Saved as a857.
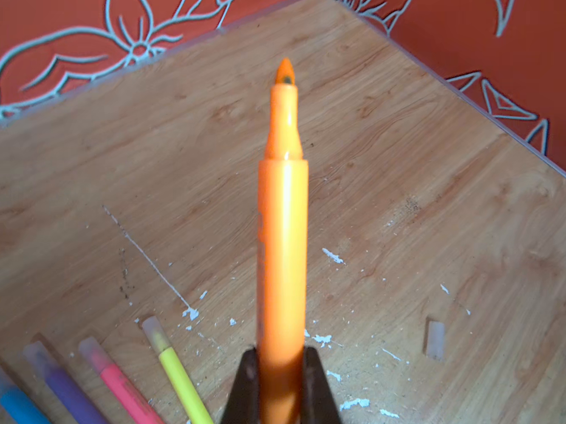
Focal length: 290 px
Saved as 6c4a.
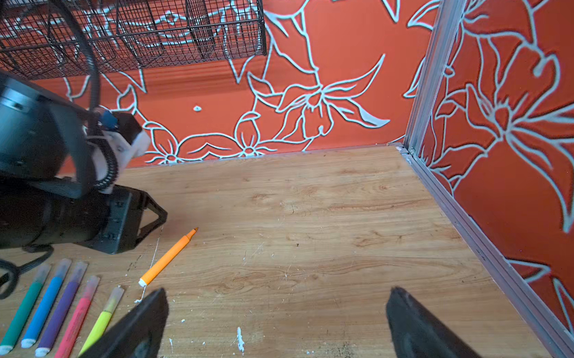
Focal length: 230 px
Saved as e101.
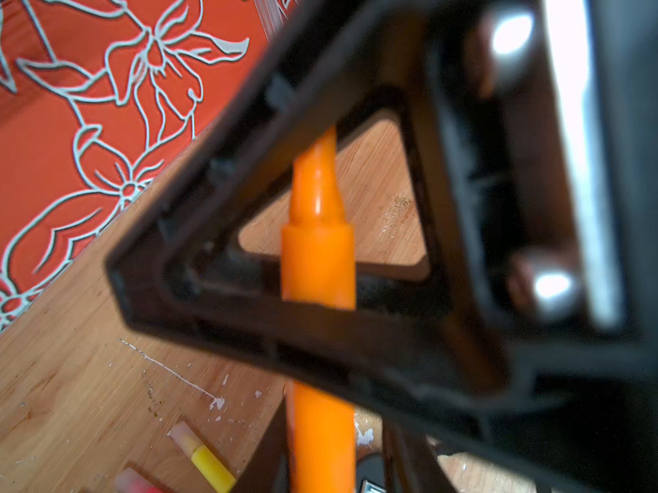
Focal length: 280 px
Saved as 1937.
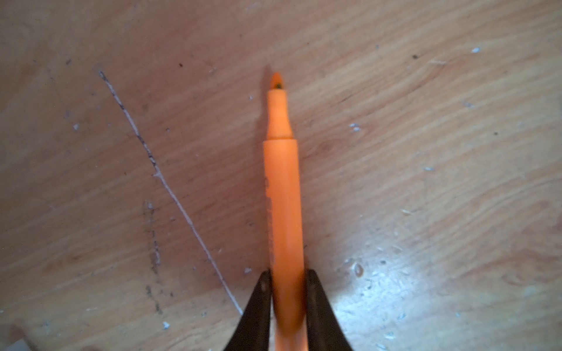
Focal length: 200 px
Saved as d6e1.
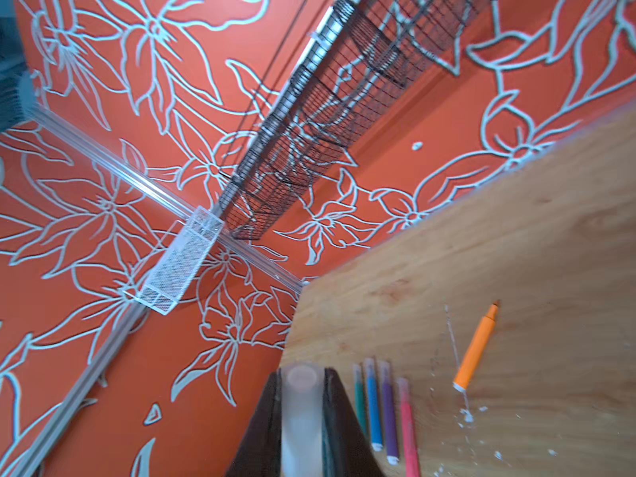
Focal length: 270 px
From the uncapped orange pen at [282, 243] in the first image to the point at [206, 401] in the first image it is 27.0cm.
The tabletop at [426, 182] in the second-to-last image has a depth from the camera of 9.0cm.
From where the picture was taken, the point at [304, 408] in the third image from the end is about 6.4cm away.
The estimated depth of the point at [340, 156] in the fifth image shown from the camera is 58.6cm.
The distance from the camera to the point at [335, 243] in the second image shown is 42.0cm.
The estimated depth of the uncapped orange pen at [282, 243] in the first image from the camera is 8.1cm.
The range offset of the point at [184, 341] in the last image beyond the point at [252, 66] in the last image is 23.0cm.
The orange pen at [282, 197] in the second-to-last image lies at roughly 8.1cm from the camera.
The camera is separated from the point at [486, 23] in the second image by 41.5cm.
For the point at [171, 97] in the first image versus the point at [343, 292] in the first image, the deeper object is the point at [171, 97] in the first image.
